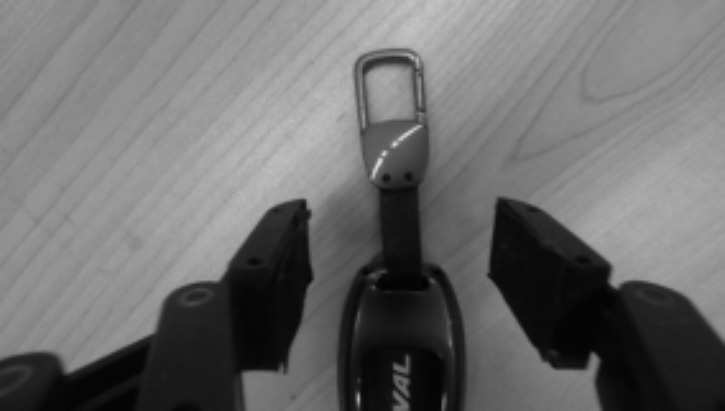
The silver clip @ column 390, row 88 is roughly 2.0 cm across.
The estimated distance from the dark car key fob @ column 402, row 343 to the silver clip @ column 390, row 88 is 8.1 cm.
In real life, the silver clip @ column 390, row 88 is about 4.3 cm long.
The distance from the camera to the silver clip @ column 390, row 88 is 12.0 cm.
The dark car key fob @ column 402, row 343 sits 11.6 cm from the camera.
